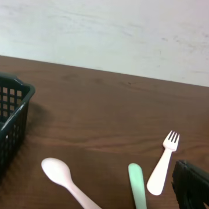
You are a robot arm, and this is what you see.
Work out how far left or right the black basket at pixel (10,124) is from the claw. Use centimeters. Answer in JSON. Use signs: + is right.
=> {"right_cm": -9.0}
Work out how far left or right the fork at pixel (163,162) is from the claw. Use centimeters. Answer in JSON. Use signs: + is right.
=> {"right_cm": 13.6}
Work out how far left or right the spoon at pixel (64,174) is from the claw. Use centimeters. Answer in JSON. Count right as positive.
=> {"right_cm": -2.7}
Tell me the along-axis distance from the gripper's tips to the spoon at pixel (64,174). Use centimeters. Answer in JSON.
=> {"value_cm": 13.1}
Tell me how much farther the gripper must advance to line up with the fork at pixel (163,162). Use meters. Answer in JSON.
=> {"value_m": 0.179}
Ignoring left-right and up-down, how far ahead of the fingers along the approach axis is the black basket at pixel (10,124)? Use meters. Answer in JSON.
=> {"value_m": 0.126}
